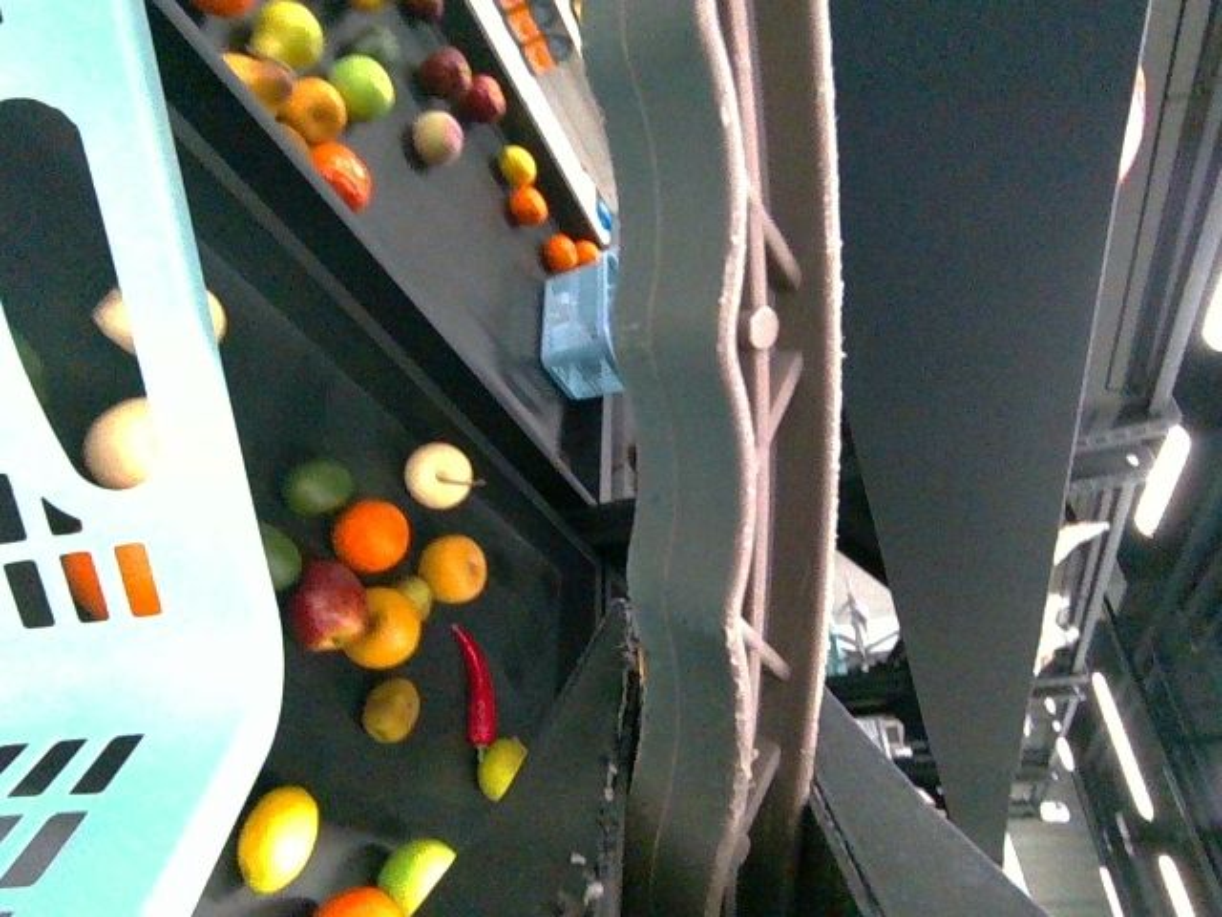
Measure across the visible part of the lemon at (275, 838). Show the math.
Real size ~ 5.9 cm
Opposite edges: (245, 823), (309, 855)
Size in pixels = sqrt((309 - 245)**2 + (855 - 823)**2) = 72 px
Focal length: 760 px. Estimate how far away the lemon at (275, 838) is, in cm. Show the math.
Distance = focal length * real size / size in pixels = 760 * 5.9 / 72 = 62.3 cm
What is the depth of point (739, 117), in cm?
6.2
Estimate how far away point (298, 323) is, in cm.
83.3
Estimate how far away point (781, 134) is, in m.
0.07
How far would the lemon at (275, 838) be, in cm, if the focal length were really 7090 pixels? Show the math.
Distance = focal length * real size / size in pixels = 7090 * 5.9 / 72 = 581.0 cm
